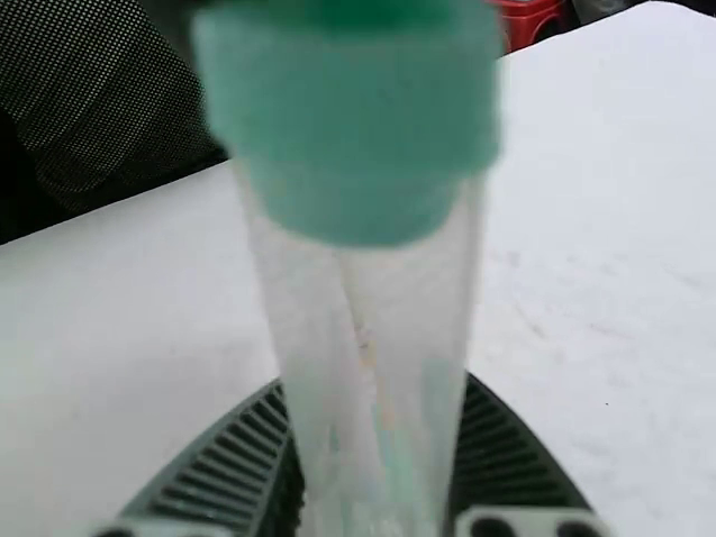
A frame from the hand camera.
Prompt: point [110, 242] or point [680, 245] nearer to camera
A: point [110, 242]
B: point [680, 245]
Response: B: point [680, 245]

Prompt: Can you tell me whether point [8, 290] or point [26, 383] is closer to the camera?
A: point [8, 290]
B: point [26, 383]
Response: B: point [26, 383]

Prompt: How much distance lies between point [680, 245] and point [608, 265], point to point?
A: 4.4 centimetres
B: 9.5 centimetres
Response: A: 4.4 centimetres

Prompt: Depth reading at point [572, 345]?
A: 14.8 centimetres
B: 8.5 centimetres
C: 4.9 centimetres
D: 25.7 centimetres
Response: D: 25.7 centimetres

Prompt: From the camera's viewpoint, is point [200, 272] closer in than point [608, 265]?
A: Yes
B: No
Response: B: No

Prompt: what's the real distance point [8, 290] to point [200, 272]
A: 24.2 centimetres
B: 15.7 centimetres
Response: B: 15.7 centimetres

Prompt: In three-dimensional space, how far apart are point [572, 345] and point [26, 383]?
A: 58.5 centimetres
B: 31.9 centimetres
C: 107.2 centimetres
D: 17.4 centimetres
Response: B: 31.9 centimetres

